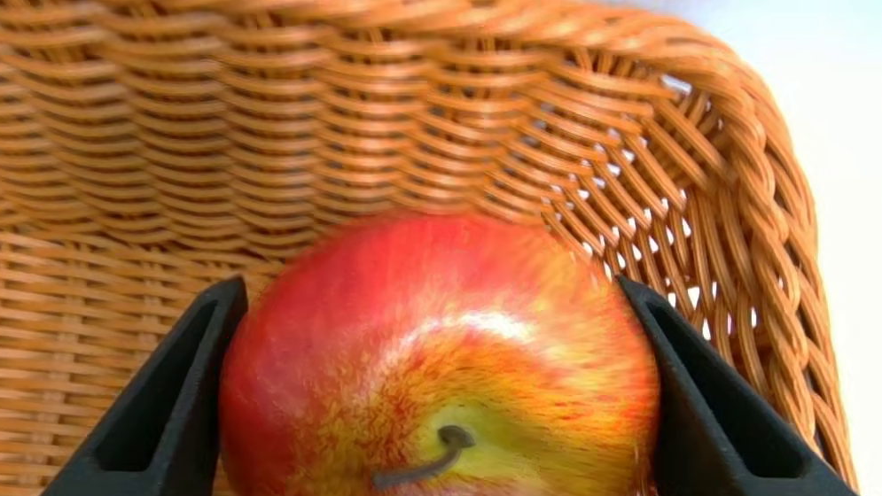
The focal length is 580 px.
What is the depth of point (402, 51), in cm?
12.9
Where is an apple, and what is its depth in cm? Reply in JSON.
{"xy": [439, 373], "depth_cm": 8.2}
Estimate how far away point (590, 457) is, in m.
0.084
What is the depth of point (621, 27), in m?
0.129
